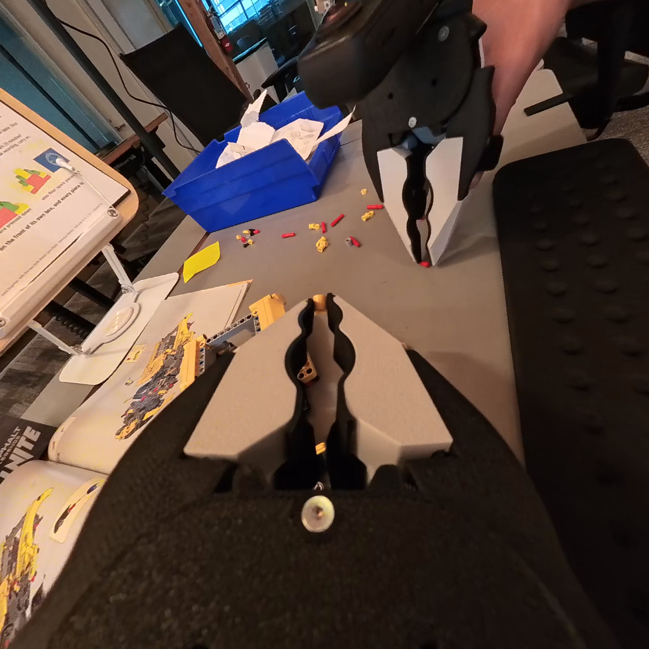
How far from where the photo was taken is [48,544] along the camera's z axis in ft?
0.70

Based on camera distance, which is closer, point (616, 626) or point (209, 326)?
point (616, 626)

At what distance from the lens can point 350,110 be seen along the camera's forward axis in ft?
1.84

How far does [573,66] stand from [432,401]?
1.18m

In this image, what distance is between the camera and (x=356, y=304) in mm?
275

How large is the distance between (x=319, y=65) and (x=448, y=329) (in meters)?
0.18

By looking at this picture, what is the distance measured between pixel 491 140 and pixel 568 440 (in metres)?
0.19

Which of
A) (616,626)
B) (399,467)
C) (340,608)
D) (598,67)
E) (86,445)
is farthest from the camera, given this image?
(598,67)

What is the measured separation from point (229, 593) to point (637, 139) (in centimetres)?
179.9

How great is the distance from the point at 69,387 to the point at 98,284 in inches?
116.37

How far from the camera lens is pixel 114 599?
0.04 m

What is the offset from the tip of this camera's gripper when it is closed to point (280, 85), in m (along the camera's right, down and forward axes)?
(-0.211, -1.137, 1.158)

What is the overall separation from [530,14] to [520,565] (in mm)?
269

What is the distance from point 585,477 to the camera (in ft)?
0.41

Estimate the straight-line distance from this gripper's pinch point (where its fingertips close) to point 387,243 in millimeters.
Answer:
188

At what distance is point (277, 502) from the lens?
0.05 m

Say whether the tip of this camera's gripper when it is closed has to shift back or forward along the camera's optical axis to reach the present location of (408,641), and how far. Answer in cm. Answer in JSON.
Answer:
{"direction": "back", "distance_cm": 11.6}

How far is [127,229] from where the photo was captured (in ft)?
11.88

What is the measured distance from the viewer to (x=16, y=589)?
0.22m

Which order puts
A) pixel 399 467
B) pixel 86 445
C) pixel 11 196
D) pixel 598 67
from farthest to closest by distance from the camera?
pixel 598 67 → pixel 11 196 → pixel 86 445 → pixel 399 467

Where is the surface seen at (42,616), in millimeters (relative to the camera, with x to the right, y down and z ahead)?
(-43, 45, 42)

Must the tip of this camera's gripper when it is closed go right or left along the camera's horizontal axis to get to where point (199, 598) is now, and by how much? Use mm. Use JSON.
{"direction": "left", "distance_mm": 19}

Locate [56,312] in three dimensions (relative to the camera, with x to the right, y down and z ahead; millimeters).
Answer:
(-1484, -67, 1510)

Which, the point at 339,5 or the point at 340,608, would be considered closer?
the point at 340,608

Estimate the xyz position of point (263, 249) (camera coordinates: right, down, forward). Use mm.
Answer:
(-96, -117, 426)

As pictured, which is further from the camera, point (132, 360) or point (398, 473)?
point (132, 360)

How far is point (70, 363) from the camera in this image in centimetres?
47.7
